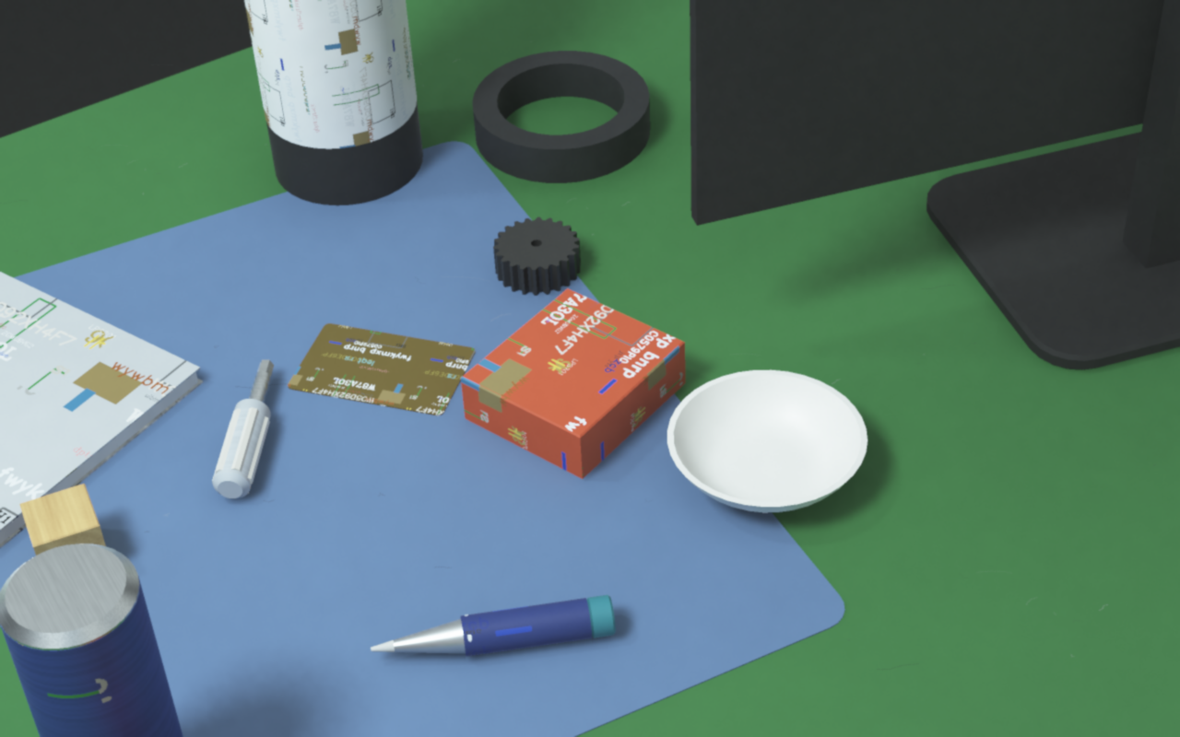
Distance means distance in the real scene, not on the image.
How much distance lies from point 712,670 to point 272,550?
21.9 cm

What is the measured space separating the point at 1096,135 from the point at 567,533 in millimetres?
440

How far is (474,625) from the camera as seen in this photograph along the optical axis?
0.873m

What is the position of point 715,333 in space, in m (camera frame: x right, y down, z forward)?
(0.066, -0.018, 1.045)

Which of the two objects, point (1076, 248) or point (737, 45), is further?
point (1076, 248)

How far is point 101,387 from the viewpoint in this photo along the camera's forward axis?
1015 millimetres

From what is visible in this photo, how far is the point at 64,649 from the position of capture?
2.378ft

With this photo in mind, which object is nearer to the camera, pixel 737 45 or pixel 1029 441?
pixel 737 45

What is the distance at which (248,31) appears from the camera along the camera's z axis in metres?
2.943

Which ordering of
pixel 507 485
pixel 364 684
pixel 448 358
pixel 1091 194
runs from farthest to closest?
pixel 1091 194, pixel 448 358, pixel 507 485, pixel 364 684

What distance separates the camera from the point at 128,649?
0.743 meters

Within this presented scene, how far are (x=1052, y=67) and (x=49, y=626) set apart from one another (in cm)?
55.4

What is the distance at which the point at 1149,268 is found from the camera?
1056 mm

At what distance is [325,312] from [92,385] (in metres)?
0.130

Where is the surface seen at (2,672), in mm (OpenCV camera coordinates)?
(-264, 136, 888)

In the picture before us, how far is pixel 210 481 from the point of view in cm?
97.5

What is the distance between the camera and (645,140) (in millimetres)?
1174
